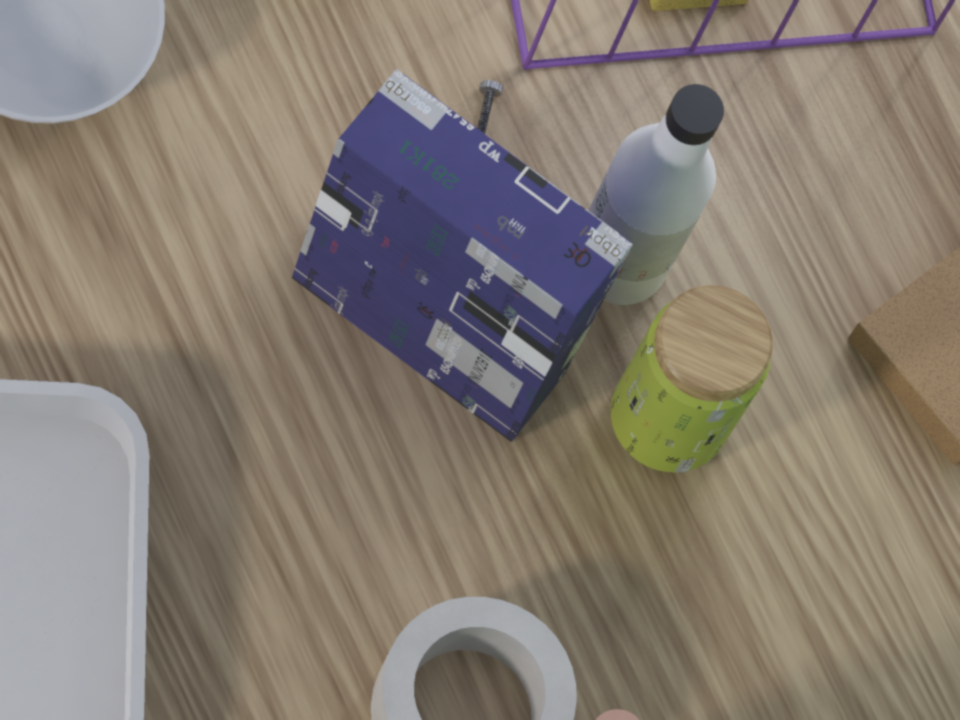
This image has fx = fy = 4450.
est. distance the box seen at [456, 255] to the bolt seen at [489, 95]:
0.8ft
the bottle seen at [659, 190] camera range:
8.3ft
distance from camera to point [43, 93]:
8.7ft
